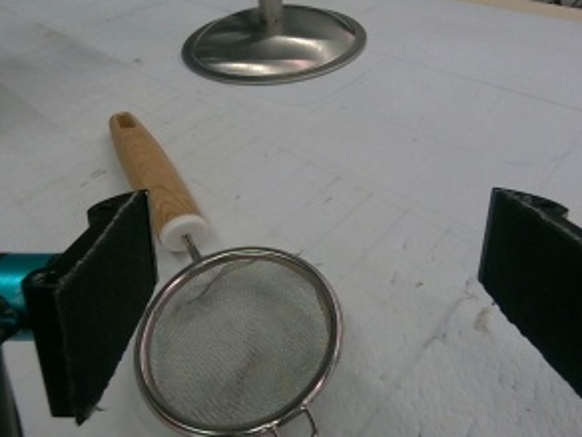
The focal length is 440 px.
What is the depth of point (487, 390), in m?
0.13
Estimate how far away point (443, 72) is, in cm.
28.9
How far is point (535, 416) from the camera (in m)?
0.13
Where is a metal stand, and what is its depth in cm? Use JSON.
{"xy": [274, 42], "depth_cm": 33.0}
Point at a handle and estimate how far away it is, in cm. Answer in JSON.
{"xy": [180, 224], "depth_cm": 17.6}
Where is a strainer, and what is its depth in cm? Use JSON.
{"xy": [240, 340], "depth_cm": 15.5}
